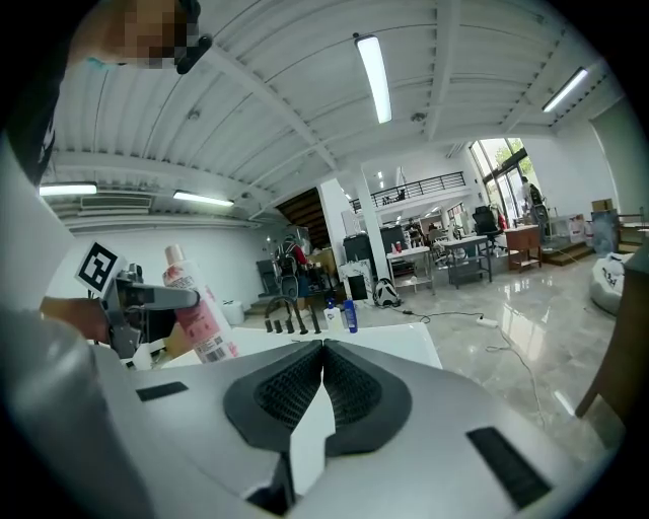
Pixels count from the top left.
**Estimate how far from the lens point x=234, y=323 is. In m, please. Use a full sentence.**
The estimated depth of point x=234, y=323 from the camera is 3.00 m.

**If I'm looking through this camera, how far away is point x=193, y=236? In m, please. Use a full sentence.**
From the look of it, point x=193, y=236 is 2.86 m from the camera.

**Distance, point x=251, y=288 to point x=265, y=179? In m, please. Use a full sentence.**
Going straight from point x=251, y=288 to point x=265, y=179 covers 2.89 m.

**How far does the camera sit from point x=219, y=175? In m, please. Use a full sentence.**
Point x=219, y=175 appears at a camera distance of 2.09 m.

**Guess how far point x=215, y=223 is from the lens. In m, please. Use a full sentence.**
Along the camera's viewing axis, point x=215, y=223 is 3.11 m out.

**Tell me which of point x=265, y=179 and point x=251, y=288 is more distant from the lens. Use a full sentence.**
Between point x=265, y=179 and point x=251, y=288, the more distant from the lens is point x=251, y=288.

